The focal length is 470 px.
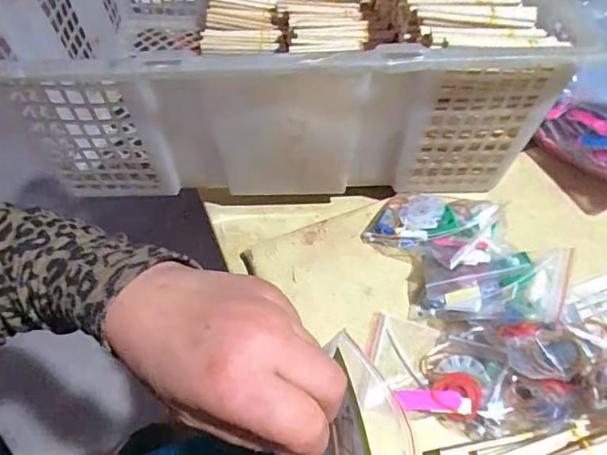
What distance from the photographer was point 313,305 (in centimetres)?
40.1

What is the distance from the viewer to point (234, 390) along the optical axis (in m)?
0.20

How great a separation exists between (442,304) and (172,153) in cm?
26.5

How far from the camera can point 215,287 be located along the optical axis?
0.26 metres

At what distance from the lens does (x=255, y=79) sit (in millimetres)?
324

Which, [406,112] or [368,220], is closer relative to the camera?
[406,112]

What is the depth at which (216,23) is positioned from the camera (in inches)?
23.01

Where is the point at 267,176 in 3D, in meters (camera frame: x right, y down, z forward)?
(-0.034, -0.048, 0.443)

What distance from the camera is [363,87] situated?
0.34 meters

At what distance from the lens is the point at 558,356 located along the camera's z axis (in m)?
0.33

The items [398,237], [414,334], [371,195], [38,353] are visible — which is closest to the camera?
[414,334]

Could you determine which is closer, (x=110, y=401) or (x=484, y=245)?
(x=484, y=245)

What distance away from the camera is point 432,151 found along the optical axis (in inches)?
16.57

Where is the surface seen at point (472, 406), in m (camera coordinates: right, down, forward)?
(0.122, 0.129, 0.335)

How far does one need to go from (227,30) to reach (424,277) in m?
0.39

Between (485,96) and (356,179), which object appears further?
(356,179)

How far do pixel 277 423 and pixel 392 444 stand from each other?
169 mm

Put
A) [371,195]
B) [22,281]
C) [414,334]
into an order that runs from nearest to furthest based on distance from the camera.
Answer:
[22,281] < [414,334] < [371,195]

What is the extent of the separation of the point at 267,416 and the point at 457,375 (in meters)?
0.20

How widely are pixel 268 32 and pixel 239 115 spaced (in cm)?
24.8

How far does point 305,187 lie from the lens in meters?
0.46

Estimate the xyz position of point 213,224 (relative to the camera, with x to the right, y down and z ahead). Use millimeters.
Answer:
(-91, -3, 472)

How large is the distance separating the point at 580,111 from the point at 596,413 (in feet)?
0.94
